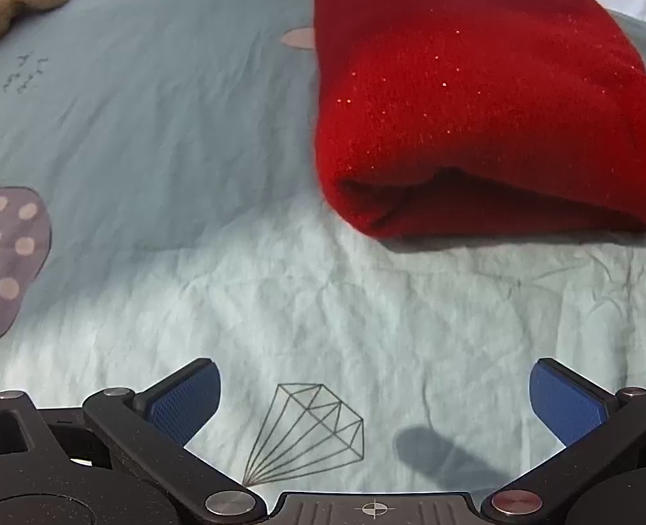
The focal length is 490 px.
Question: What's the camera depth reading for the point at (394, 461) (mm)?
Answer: Approx. 210 mm

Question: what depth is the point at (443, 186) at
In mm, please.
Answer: Approx. 249 mm

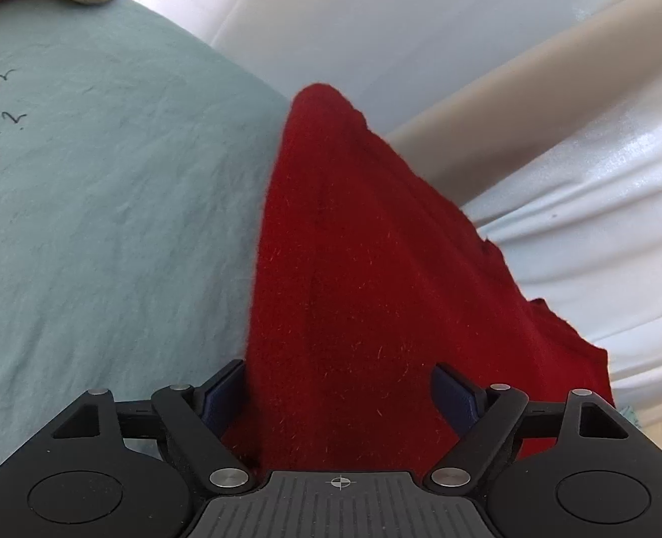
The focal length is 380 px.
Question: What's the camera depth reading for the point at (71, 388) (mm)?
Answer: Approx. 113 mm

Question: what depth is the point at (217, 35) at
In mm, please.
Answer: Approx. 275 mm

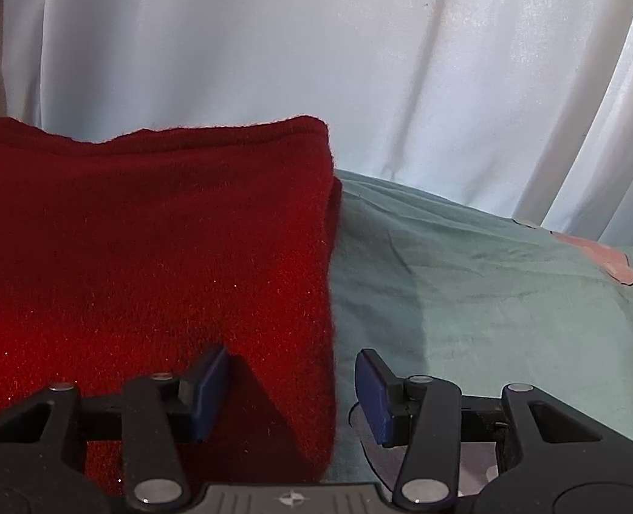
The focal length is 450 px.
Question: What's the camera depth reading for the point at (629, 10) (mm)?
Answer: Approx. 301 mm

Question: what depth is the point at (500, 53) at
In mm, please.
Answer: Approx. 354 mm

